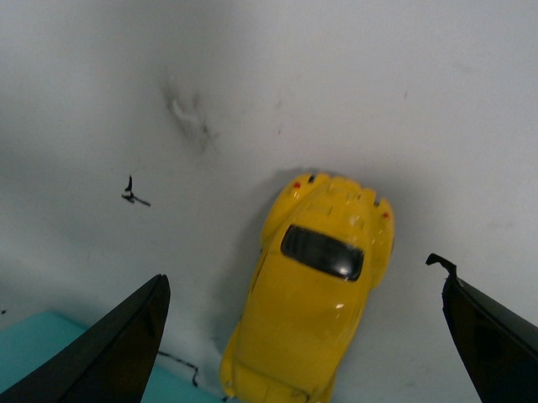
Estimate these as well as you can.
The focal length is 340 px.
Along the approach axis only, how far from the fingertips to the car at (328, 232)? 10 mm
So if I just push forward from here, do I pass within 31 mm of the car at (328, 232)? yes
